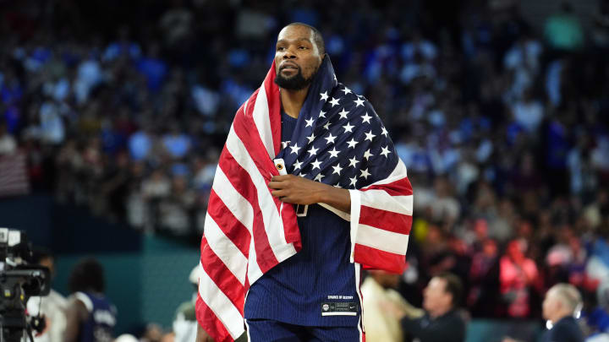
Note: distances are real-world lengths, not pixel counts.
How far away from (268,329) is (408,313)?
28.5 feet

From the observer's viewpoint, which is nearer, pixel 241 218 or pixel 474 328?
pixel 241 218

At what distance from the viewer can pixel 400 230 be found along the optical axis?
866 cm

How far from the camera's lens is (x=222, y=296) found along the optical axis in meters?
8.77

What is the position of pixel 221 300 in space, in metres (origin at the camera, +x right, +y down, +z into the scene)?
(-0.36, 0.56, 8.77)

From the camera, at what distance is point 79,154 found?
27.1 m

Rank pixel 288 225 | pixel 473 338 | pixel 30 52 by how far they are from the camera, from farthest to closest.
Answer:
pixel 30 52, pixel 473 338, pixel 288 225

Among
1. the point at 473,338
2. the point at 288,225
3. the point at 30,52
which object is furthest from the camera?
the point at 30,52

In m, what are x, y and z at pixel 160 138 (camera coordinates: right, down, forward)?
(-2.10, -0.47, 29.55)

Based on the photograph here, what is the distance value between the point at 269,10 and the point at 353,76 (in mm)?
4467

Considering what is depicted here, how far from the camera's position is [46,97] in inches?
1172

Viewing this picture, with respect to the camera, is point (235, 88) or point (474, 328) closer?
point (474, 328)

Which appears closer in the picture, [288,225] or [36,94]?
[288,225]

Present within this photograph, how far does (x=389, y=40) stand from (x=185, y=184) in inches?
404

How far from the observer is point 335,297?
8.16 metres

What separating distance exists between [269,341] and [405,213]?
965 millimetres

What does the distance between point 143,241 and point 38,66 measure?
5.70 meters

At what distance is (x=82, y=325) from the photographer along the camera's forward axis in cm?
1553

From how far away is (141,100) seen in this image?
104 feet

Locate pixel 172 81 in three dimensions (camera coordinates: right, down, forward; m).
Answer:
(-2.14, -1.45, 32.75)

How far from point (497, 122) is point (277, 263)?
26183 millimetres

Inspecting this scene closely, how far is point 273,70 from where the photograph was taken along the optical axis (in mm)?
8898

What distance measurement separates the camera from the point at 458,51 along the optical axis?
124 feet
